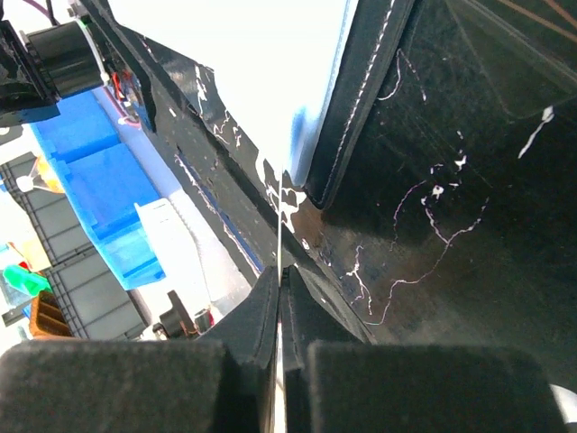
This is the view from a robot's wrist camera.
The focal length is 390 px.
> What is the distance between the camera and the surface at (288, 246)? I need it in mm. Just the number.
249
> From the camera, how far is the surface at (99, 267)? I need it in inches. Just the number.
88.5
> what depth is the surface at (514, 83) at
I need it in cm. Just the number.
6.4
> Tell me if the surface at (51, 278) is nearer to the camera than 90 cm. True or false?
false
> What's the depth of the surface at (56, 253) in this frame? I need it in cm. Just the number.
226.1
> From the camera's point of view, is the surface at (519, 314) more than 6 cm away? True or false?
true
